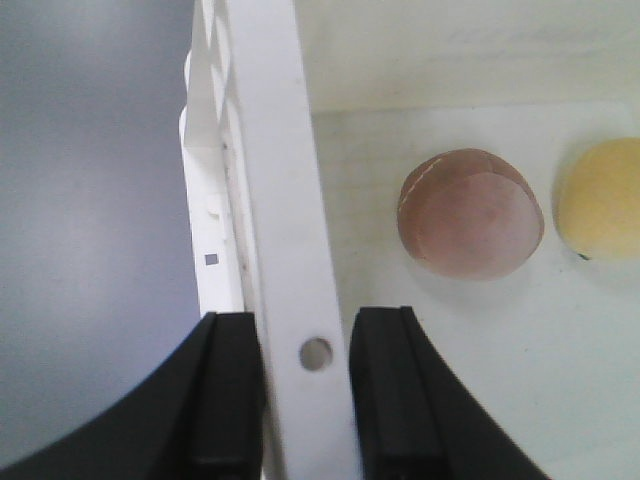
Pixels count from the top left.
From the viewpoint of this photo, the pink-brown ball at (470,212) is 28.6 centimetres away.
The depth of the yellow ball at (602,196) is 33.2 centimetres.
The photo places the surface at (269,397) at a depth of 8.4 centimetres.
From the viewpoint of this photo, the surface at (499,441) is 6.9 centimetres away.
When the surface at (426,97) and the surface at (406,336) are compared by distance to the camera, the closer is the surface at (406,336).
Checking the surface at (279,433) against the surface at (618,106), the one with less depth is the surface at (279,433).
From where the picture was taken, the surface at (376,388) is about 7.8 centimetres away.
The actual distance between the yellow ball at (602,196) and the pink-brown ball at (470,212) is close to 11.3 centimetres.
